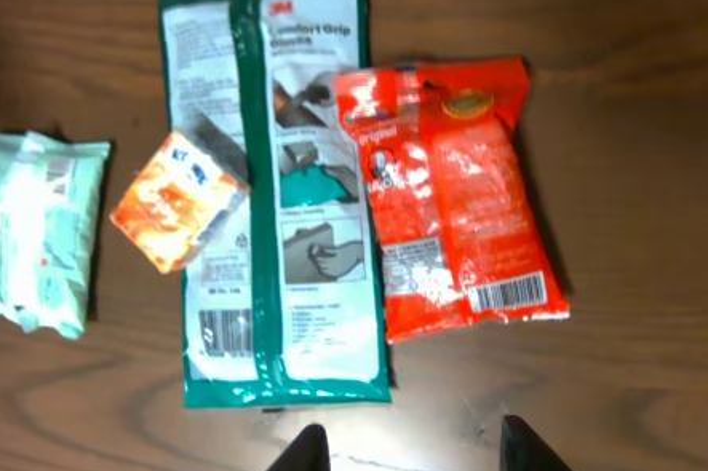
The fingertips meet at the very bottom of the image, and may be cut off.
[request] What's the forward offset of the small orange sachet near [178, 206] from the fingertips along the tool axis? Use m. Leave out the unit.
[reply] 0.223
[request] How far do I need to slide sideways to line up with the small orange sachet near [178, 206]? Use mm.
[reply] left: 135
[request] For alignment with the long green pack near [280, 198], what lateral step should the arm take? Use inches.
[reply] left: 3.0
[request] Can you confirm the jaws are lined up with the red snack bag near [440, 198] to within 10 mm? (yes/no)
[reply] no
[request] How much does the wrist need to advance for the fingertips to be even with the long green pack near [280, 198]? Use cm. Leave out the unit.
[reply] 23.8
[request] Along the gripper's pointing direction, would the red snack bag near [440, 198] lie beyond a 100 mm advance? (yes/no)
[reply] yes
